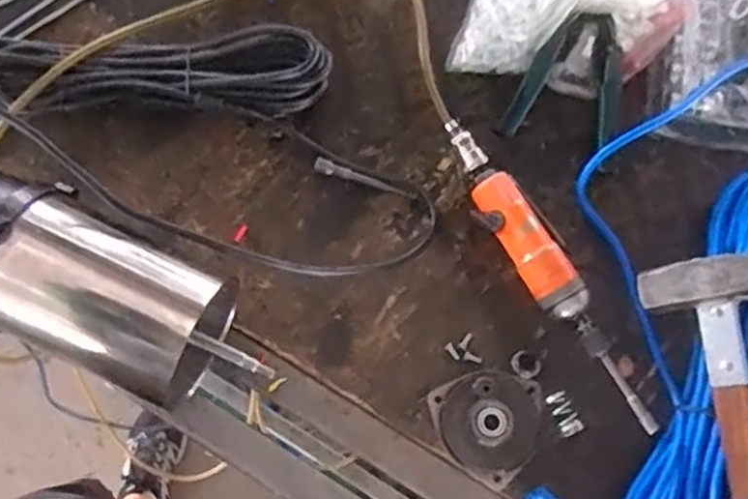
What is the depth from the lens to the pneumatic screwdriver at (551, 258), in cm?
62.5
